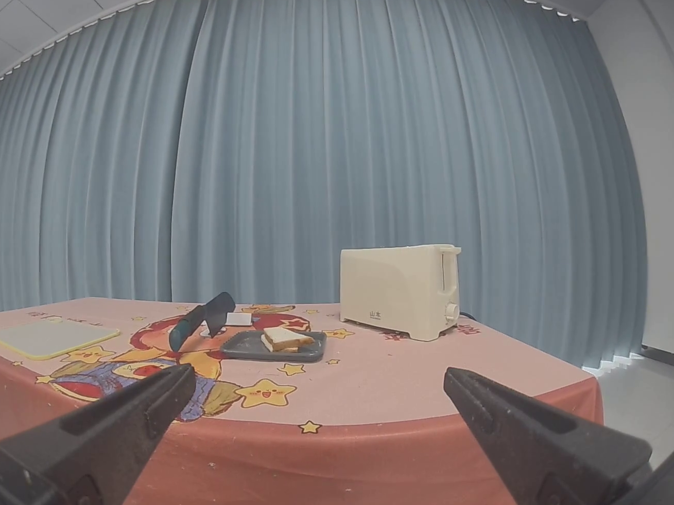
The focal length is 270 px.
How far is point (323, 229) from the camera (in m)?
1.282
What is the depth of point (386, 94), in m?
1.286
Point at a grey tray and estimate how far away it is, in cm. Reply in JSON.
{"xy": [241, 347], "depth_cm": 39.2}
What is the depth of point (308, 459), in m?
0.187
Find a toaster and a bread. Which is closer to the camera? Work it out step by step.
Toaster: pixel (402, 289), depth ≈ 44.8 cm
Bread: pixel (278, 339), depth ≈ 38.4 cm
Comparison: 38.4 < 44.8
Answer: bread
